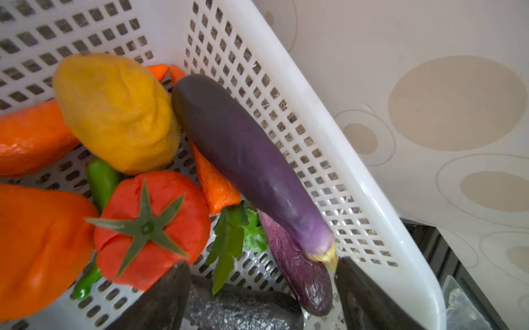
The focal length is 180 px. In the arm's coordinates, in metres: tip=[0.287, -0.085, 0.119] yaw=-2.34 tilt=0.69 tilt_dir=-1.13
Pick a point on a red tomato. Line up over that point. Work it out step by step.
Red tomato: at (152, 228)
Spot straight below the gripper: (241, 242)
Error right in the picture: about -0.061 m
Error up in the picture: about 0.016 m
Picture right, in the arm's axes = (cos(yaw), sin(yaw)) = (cos(-2.34), sin(-2.34)) = (-0.696, -0.718)
Picture up, in the arm's axes = (-sin(yaw), cos(yaw)) = (0.718, -0.696)
Move = error right * picture right + error up * picture up = -0.061 * (-0.696, -0.718) + 0.016 * (0.718, -0.696) = (0.054, 0.033) m
Goal = tip + move = (0.287, -0.085) + (0.054, 0.033) = (0.341, -0.052) m
Distance to move = sqrt(0.054^2 + 0.033^2) = 0.063 m
Lined up to begin with (within 0.02 m)? 0.063 >= 0.02, so no
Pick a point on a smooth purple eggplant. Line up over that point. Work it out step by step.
Smooth purple eggplant: at (251, 160)
Spot straight below the gripper: (241, 242)
Error right in the picture: about 0.001 m
Error up in the picture: about 0.058 m
Picture right, in the arm's axes = (cos(yaw), sin(yaw)) = (cos(-2.34), sin(-2.34)) = (-0.696, -0.718)
Picture up, in the arm's axes = (-sin(yaw), cos(yaw)) = (0.718, -0.696)
Move = error right * picture right + error up * picture up = 0.001 * (-0.696, -0.718) + 0.058 * (0.718, -0.696) = (0.041, -0.041) m
Goal = tip + move = (0.287, -0.085) + (0.041, -0.041) = (0.328, -0.126) m
Distance to move = sqrt(0.041^2 + (-0.041)^2) = 0.058 m
Lined up to begin with (within 0.02 m)? 0.058 >= 0.02, so no
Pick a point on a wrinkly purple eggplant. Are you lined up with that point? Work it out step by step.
Wrinkly purple eggplant: at (298, 274)
Spot straight below the gripper: (241, 242)
Error right in the picture: about 0.053 m
Error up in the picture: about -0.032 m
Picture right, in the arm's axes = (cos(yaw), sin(yaw)) = (cos(-2.34), sin(-2.34)) = (-0.696, -0.718)
Picture up, in the arm's axes = (-sin(yaw), cos(yaw)) = (0.718, -0.696)
Move = error right * picture right + error up * picture up = 0.053 * (-0.696, -0.718) + (-0.032) * (0.718, -0.696) = (-0.060, -0.016) m
Goal = tip + move = (0.287, -0.085) + (-0.060, -0.016) = (0.227, -0.101) m
Distance to move = sqrt((-0.060)^2 + (-0.016)^2) = 0.062 m
Lined up (within 0.02 m)? 0.062 >= 0.02, so no
